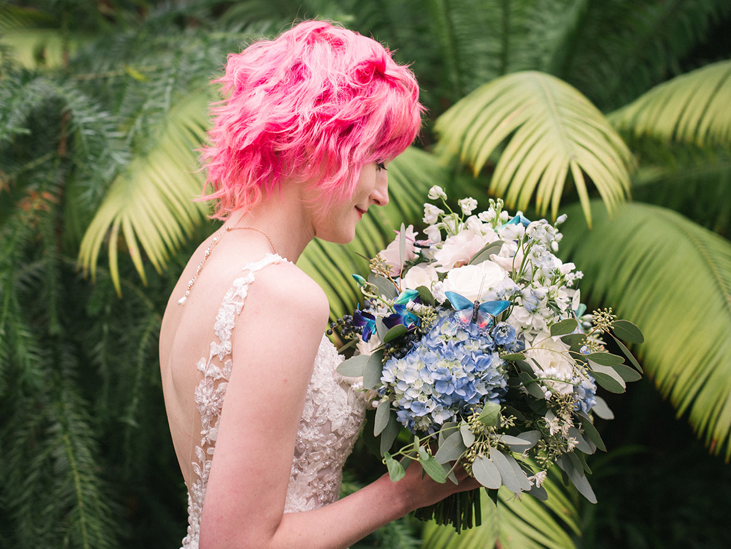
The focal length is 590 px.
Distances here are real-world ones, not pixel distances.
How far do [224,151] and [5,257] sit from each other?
98 centimetres

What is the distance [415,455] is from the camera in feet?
2.79

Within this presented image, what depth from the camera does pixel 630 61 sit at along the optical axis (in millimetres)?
2490

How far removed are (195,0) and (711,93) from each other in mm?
1856

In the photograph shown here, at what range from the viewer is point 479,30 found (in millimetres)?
2397

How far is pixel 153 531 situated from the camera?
220 centimetres

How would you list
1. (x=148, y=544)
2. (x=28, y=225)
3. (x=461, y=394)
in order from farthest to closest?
(x=148, y=544), (x=28, y=225), (x=461, y=394)

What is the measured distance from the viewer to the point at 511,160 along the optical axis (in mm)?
1673

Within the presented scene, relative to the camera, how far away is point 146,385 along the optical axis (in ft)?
6.15

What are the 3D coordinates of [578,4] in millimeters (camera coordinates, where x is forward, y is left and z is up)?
(2130, -766, 970)

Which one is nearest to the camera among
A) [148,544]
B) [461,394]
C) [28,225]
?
[461,394]

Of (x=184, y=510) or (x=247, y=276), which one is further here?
(x=184, y=510)

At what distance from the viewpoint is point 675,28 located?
2412mm

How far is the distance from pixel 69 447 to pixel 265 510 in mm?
1110

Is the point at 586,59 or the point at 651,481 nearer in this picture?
the point at 586,59

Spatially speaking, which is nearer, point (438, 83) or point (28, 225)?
point (28, 225)

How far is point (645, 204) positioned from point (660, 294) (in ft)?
1.41

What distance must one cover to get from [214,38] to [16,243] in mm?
862

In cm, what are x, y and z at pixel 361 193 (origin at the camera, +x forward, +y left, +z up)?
(93, 1, 13)

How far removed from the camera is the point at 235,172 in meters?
0.93

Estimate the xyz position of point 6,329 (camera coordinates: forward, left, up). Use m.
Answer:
(1.53, 0.95, -0.14)

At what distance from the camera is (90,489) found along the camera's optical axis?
1.59 m

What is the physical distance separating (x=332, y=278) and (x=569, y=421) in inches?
32.2
